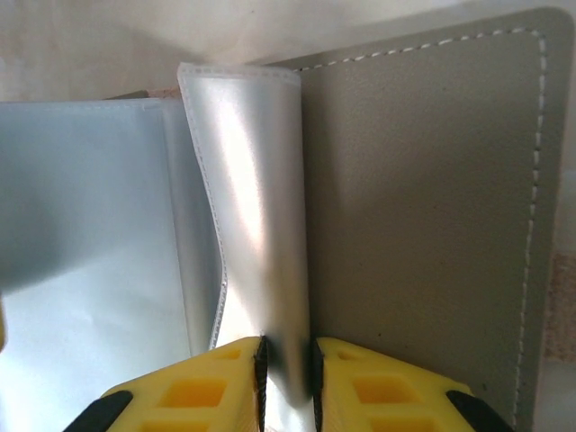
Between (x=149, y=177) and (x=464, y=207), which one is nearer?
(x=464, y=207)

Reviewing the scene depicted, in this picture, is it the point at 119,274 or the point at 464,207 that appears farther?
the point at 119,274

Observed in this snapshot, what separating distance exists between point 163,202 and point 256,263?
3.8 cm

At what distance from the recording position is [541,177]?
6.4 centimetres

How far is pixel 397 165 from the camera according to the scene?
0.250 ft

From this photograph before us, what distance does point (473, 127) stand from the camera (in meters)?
0.068

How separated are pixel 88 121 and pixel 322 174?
75 mm

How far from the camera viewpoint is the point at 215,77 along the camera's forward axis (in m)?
0.071

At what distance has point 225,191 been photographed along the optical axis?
0.264 ft

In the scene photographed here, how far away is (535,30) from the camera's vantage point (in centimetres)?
6.1

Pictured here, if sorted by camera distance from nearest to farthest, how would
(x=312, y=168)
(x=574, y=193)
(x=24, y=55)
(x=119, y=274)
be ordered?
(x=574, y=193) < (x=312, y=168) < (x=119, y=274) < (x=24, y=55)

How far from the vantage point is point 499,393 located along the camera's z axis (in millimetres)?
74

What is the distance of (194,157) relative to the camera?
9.4cm

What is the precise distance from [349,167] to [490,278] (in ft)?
0.122

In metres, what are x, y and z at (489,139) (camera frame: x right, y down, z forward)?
(0.038, -0.015, 0.067)

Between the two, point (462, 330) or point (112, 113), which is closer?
point (462, 330)

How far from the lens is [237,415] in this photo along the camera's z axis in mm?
58

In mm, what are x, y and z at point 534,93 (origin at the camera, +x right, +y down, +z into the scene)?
(44, -23, 62)

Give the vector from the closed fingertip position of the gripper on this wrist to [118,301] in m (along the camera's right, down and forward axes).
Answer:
(-0.061, -0.006, 0.031)

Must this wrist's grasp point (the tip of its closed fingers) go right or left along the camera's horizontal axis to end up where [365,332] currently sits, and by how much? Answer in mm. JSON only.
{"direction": "right", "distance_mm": 18}

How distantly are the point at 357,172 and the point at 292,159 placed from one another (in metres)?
0.015

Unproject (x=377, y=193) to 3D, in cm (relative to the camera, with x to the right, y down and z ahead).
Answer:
(2.0, -0.6, 7.9)

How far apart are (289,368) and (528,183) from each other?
67mm

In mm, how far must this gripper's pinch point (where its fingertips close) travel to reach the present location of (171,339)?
47

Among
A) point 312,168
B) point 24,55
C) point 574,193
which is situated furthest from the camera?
point 24,55

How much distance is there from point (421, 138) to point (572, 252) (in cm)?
3.5

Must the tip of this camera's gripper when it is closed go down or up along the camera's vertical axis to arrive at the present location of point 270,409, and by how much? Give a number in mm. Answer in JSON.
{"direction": "down", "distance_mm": 17}
